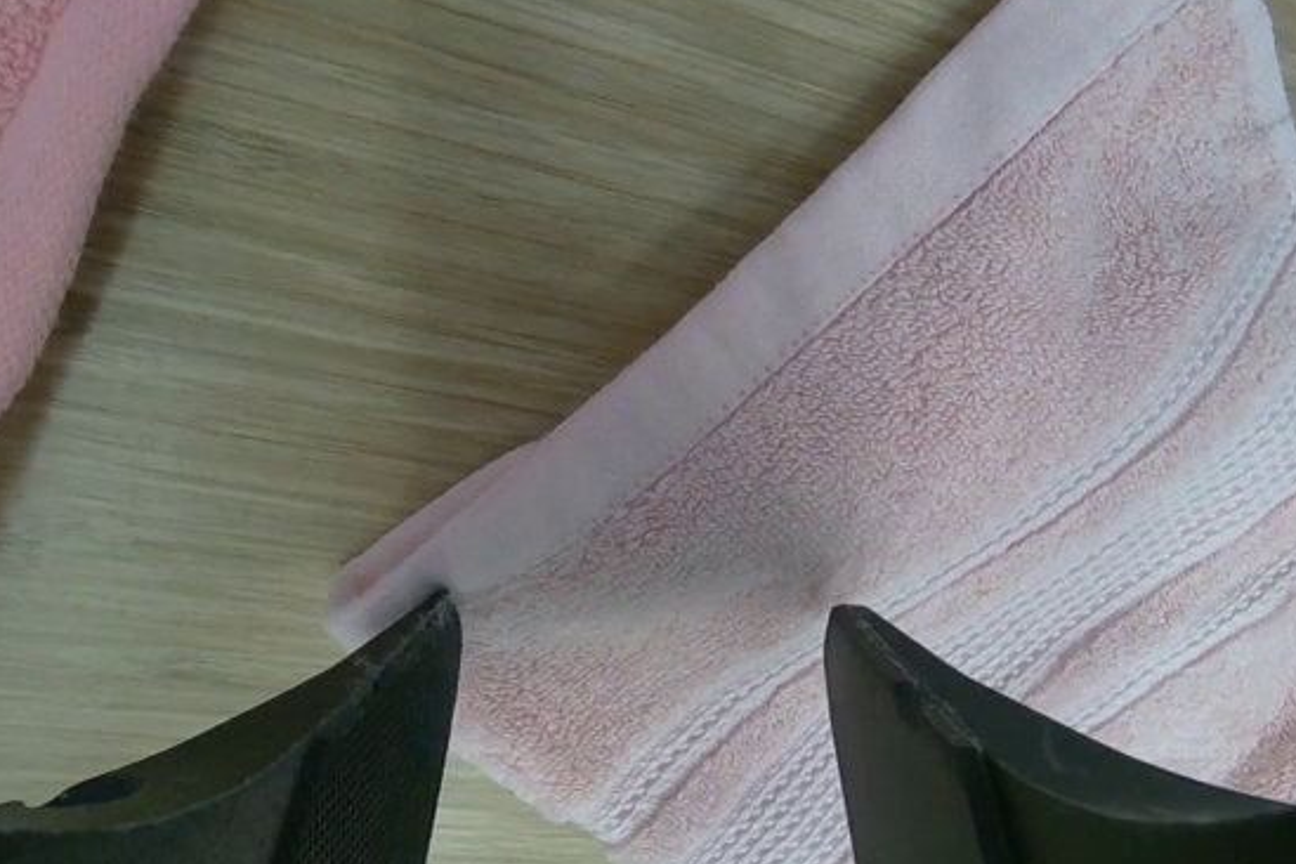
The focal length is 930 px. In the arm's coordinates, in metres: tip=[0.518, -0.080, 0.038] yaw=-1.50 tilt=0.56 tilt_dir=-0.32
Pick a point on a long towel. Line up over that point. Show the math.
Long towel: at (1046, 473)
Where the gripper would land: (630, 579)
Gap right in the image ≈ 0.078 m
Gap up in the image ≈ 0.014 m
Image right, in the arm's axes = (cos(yaw), sin(yaw)) = (cos(-1.50), sin(-1.50)) = (0.071, -0.997)
Image up, in the arm's axes = (-sin(yaw), cos(yaw)) = (0.997, 0.071)
Move = gap right × image right + gap up × image up = 0.078 × (0.071, -0.997) + 0.014 × (0.997, 0.071) = (0.019, -0.077) m
Target = tip + move = (0.518, -0.080) + (0.019, -0.077) = (0.537, -0.157) m
Length of the move = √(0.019² + (-0.077)²) = 0.079 m
Lined up to begin with (within 0.02 m)? 0.079 ≥ 0.02, so no
